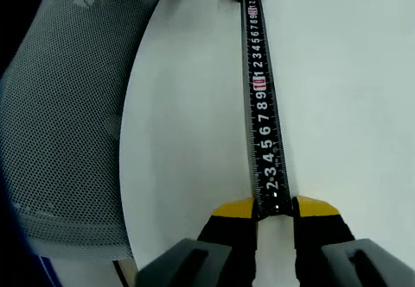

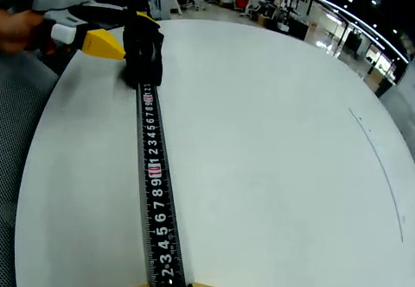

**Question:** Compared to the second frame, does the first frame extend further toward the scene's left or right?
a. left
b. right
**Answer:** a

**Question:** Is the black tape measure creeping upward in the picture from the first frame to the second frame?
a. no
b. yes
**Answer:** a

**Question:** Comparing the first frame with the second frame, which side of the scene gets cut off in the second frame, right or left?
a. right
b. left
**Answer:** b

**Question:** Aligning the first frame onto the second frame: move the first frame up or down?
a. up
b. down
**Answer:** b

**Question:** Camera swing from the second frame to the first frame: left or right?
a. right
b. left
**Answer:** b

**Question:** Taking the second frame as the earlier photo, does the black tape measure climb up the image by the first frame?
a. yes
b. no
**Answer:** a

